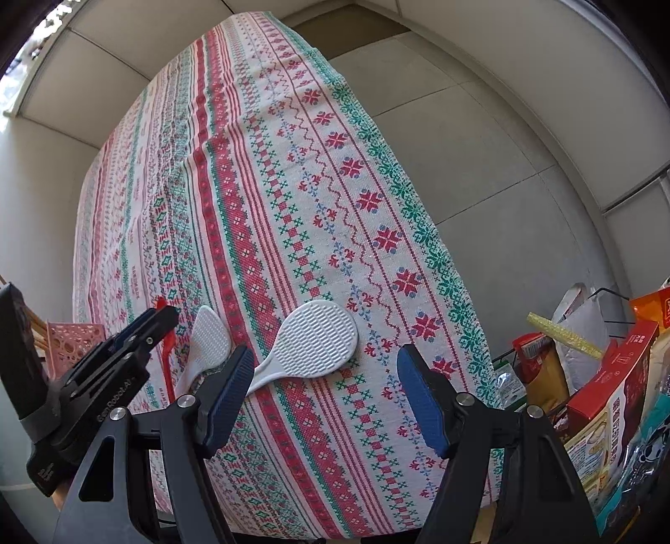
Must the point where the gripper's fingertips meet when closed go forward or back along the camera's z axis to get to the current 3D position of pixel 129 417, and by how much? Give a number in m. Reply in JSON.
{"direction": "back", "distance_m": 0.070}

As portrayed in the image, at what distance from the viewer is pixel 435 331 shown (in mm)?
142

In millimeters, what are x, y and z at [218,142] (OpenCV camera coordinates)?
(-107, -138, 210)

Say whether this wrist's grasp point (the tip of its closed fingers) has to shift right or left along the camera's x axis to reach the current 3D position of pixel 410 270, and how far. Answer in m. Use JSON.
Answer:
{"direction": "right", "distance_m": 0.049}

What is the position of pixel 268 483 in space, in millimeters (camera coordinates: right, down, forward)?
(-52, 177, 171)

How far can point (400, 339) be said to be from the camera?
0.149 meters

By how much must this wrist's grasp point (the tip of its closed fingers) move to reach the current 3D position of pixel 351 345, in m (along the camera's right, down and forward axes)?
(0.014, 0.002, 0.027)

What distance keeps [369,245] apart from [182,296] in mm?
172

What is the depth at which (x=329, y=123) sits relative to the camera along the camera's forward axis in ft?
0.578

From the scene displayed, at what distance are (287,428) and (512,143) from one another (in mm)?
655

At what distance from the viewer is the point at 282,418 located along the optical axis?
171 millimetres

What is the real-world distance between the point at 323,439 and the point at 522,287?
0.453 meters

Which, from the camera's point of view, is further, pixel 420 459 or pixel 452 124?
pixel 452 124

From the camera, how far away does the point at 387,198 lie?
15.8 centimetres

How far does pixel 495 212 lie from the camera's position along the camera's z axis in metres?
0.414

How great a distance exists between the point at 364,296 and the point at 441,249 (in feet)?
0.189

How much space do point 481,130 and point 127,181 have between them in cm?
69.9

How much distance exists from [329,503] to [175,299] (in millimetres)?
228

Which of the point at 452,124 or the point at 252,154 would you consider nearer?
the point at 252,154

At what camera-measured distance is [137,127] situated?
311 millimetres

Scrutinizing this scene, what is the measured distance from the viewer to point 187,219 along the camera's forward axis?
217 mm

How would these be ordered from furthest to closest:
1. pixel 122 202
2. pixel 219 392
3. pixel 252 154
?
1. pixel 122 202
2. pixel 252 154
3. pixel 219 392

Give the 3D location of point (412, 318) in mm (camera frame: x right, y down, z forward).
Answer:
(51, 21, 147)

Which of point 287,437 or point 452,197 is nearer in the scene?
point 287,437

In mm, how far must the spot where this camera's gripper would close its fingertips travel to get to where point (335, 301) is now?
45

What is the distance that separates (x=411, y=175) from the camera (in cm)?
47.5

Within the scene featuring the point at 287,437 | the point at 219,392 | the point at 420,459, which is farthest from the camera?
the point at 287,437
